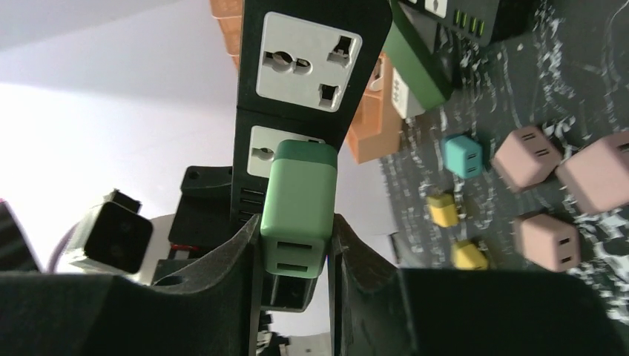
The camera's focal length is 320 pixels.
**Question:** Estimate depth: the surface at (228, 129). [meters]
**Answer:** 0.831 m

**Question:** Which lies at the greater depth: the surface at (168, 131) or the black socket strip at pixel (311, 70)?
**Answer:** The surface at (168, 131)

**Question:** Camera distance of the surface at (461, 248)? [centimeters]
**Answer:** 45.3 cm

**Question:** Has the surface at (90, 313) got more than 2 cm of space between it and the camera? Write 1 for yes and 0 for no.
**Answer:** 1

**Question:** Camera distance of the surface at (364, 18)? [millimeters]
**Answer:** 101 mm

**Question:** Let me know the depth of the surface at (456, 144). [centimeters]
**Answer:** 37.7 cm

